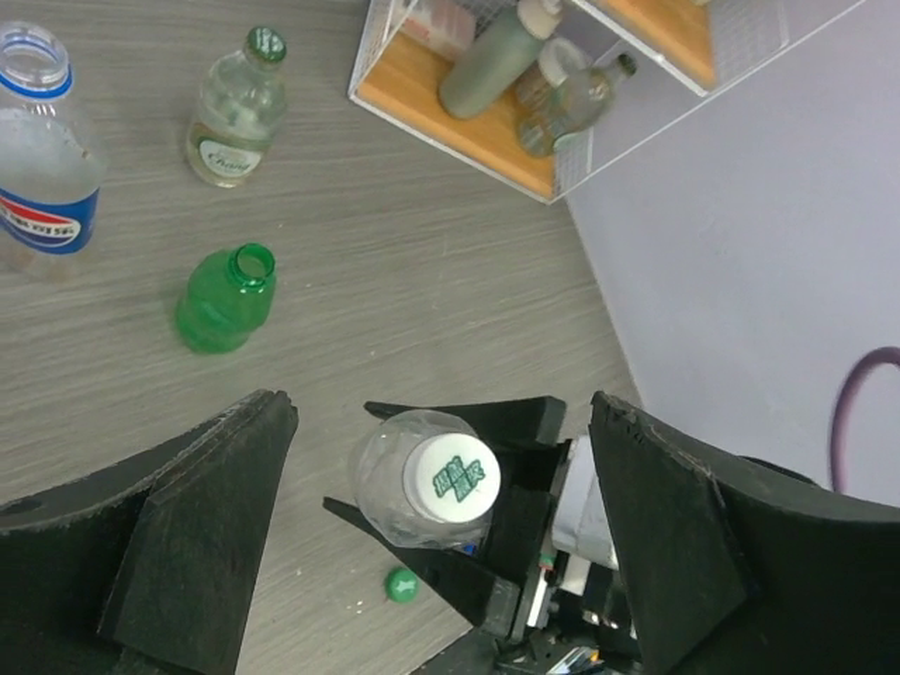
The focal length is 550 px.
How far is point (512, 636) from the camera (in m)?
0.215
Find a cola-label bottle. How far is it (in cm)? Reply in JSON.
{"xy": [34, 169], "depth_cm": 28.3}
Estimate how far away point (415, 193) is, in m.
0.639
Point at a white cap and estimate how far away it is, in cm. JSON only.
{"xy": [450, 477], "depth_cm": 18.2}
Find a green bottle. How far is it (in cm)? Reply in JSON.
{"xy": [225, 300], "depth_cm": 37.2}
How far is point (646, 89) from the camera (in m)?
0.650
